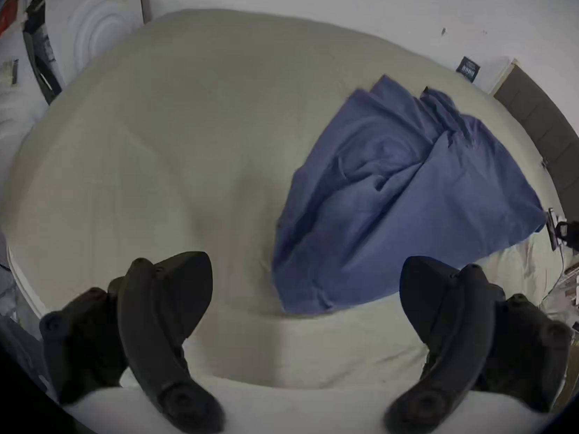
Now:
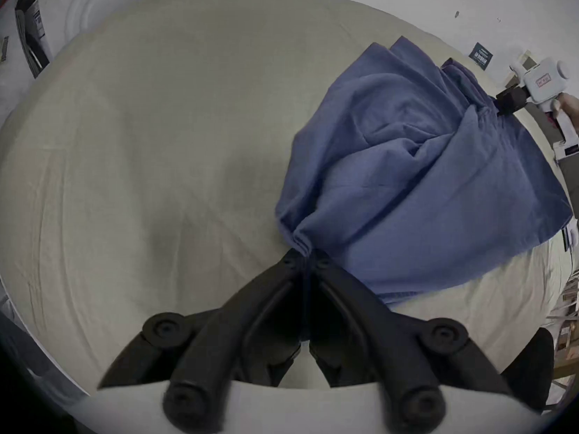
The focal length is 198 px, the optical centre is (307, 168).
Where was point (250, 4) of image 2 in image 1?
[251, 47]
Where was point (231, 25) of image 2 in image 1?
[238, 75]
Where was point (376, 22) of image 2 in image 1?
[364, 53]
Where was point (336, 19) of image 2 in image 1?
[327, 58]
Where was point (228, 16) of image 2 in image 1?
[234, 64]
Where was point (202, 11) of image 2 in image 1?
[209, 56]
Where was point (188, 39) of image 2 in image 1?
[204, 92]
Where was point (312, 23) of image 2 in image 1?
[306, 68]
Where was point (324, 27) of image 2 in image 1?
[316, 71]
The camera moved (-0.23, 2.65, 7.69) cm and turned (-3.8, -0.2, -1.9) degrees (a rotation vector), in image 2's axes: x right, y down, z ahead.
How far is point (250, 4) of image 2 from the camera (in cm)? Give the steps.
Same point in image 1: (251, 47)
Lens distortion: too large to triangulate
Depth by eye ≈ 32.9 cm
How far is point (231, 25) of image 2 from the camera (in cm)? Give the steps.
Same point in image 1: (238, 75)
Lens distortion: too large to triangulate
Depth by eye ≈ 24.8 cm
